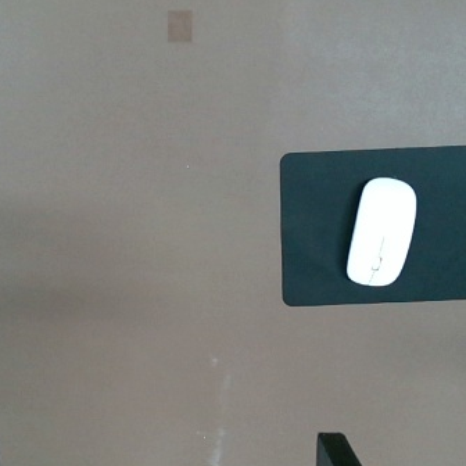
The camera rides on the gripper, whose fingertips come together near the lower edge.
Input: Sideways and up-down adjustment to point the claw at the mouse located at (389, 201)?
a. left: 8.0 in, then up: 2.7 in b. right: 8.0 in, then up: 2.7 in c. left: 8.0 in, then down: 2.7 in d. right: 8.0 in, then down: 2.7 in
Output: b
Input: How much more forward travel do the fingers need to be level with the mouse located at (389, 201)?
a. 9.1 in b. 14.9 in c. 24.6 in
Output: b
